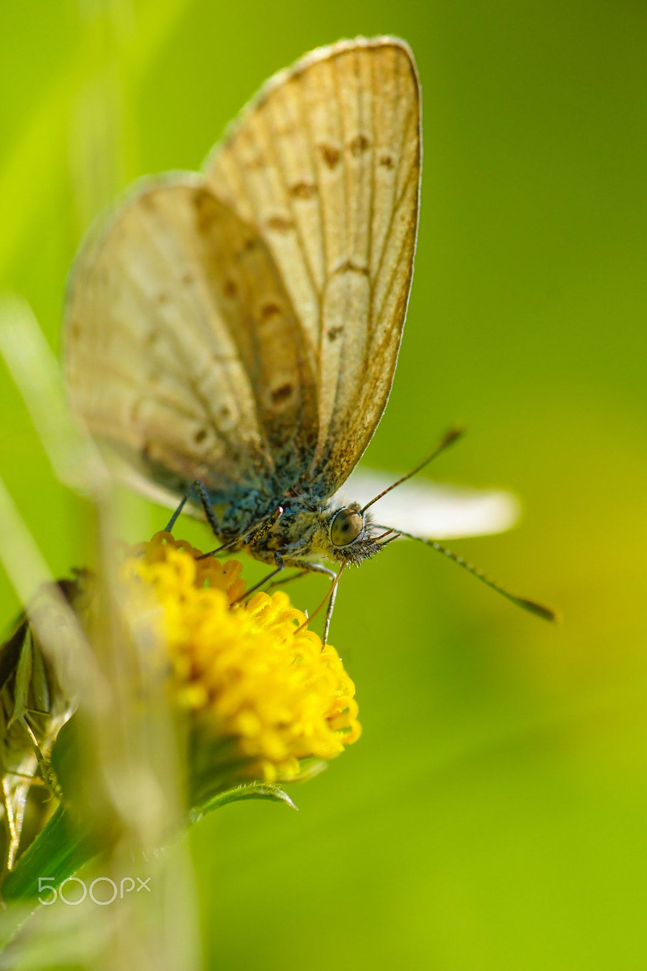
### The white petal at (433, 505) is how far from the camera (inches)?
~1.7 inches

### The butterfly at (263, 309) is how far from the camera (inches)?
~1.5 inches

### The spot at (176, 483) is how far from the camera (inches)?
~1.5 inches

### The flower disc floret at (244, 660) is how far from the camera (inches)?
~1.2 inches

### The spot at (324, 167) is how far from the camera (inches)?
~1.4 inches

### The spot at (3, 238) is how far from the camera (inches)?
~1.6 inches

